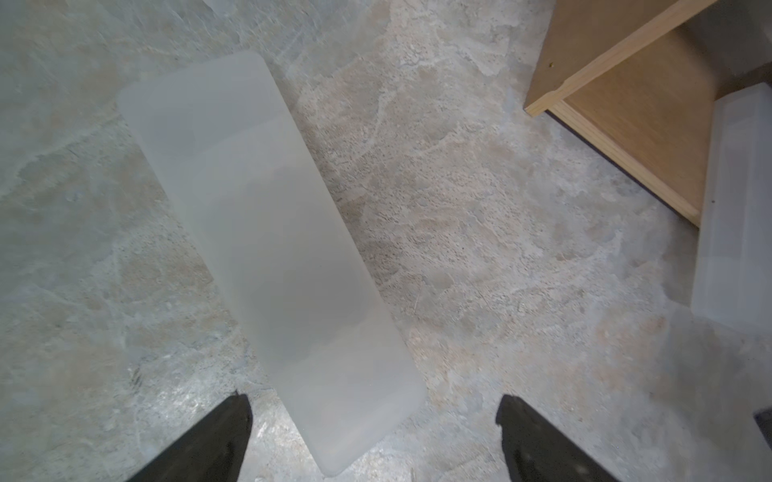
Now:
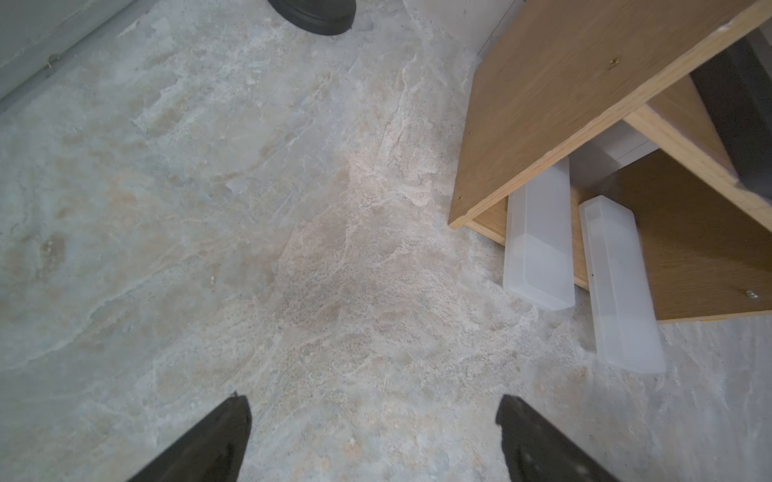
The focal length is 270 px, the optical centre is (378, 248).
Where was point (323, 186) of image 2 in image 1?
[349, 24]
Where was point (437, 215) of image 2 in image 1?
[510, 93]
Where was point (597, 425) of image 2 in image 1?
[661, 383]
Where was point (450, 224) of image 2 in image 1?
[527, 108]
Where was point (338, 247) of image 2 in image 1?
[367, 121]
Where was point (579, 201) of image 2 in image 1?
[717, 94]
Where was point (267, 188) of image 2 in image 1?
[267, 15]
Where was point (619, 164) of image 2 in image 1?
out of view
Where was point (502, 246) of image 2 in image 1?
[592, 149]
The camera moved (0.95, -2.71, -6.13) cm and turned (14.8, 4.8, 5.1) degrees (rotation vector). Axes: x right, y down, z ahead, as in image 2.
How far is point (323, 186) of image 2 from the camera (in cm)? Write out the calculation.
Same point in image 1: (349, 24)
Lens distortion: small, but non-square pixels can throw off triangulation
Depth ≈ 25.6 cm
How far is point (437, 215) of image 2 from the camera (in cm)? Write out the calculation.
Same point in image 1: (510, 93)
Lens distortion: small, but non-square pixels can throw off triangulation
Depth ≈ 29.4 cm
